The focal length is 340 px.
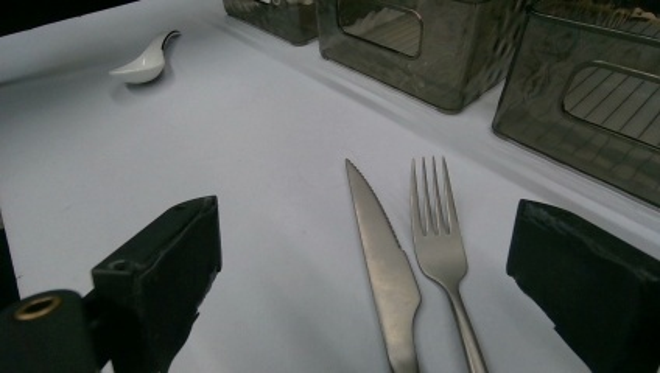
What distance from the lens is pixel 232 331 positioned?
14.9 cm

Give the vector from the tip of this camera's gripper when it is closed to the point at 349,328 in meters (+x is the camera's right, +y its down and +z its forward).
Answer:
(0.000, 0.055, 0.032)

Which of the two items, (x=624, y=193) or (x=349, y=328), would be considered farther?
(x=624, y=193)

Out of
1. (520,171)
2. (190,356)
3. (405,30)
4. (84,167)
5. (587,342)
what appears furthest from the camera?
(405,30)

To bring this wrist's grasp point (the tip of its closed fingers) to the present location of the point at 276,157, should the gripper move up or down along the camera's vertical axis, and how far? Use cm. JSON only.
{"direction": "up", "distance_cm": 2.5}

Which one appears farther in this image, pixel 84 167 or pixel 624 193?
pixel 84 167

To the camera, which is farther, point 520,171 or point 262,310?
point 520,171

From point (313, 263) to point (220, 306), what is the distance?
0.048m

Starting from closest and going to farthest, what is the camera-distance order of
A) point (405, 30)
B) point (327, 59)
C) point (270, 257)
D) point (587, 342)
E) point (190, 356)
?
point (587, 342)
point (190, 356)
point (270, 257)
point (327, 59)
point (405, 30)

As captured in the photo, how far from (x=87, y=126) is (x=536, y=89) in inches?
12.70

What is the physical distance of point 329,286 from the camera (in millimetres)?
159

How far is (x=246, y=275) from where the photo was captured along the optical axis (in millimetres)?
167

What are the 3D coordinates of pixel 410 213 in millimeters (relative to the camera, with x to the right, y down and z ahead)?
(44, 15, 184)

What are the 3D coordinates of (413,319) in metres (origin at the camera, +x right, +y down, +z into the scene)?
(0.036, 0.057, 0.144)

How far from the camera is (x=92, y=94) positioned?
1.016ft

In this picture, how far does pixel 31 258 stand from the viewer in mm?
187

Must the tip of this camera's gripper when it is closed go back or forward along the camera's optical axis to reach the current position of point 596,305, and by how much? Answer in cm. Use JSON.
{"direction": "back", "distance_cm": 4.9}

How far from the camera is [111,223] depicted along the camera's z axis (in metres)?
0.200

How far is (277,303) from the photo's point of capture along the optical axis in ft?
0.511

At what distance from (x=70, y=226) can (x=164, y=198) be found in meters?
0.055

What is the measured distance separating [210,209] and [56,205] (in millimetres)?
196

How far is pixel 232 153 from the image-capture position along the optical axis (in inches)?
9.15

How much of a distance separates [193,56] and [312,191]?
0.233m

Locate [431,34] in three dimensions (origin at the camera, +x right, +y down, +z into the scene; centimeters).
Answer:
(6.5, -9.6, 21.4)

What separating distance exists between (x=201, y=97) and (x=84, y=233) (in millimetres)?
143

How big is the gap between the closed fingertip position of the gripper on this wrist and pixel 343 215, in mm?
75

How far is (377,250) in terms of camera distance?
0.553 ft
